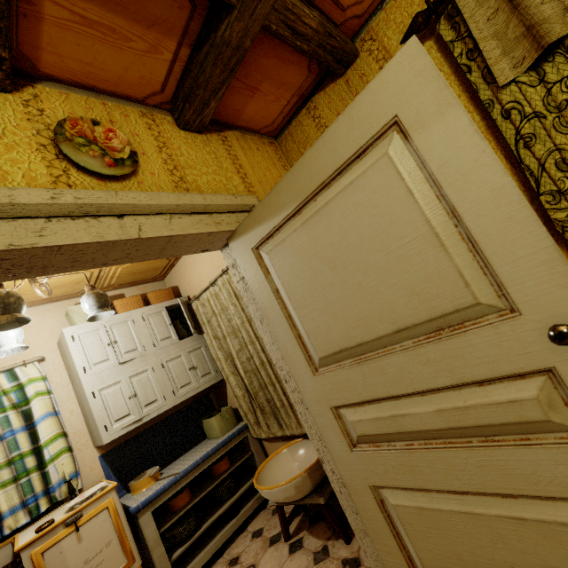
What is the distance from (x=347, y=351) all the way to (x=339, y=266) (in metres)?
0.36

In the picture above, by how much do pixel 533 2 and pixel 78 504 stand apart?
392 cm

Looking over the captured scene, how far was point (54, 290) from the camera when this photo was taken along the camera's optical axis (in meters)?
2.87

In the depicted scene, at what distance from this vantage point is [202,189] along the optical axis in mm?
1509

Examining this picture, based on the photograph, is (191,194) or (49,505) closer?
(191,194)

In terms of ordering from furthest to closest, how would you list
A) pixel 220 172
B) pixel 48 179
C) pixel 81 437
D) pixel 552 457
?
pixel 81 437 > pixel 220 172 > pixel 48 179 > pixel 552 457

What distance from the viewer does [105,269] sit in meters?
2.95

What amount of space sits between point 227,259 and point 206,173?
49 centimetres

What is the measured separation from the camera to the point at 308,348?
4.42ft

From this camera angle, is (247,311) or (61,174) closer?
(61,174)

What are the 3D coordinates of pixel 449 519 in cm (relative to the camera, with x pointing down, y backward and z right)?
(87, -104, 61)

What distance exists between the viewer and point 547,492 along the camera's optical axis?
830 mm

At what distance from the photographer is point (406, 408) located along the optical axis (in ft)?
3.52

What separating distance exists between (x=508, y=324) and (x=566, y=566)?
2.44 ft

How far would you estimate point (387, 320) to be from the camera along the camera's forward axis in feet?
3.42

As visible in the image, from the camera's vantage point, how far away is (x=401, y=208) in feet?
3.05

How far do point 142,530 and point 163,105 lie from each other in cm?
309

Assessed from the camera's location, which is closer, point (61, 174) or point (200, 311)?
point (61, 174)

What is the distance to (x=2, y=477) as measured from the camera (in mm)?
2311

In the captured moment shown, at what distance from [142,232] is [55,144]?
467 mm

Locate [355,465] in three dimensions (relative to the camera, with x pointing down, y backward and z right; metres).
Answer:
(0.82, -1.28, 0.32)

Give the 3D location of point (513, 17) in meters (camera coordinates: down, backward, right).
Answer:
(-1.07, -1.14, 0.92)

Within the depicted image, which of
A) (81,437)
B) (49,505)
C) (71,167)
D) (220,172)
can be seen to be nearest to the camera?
(71,167)
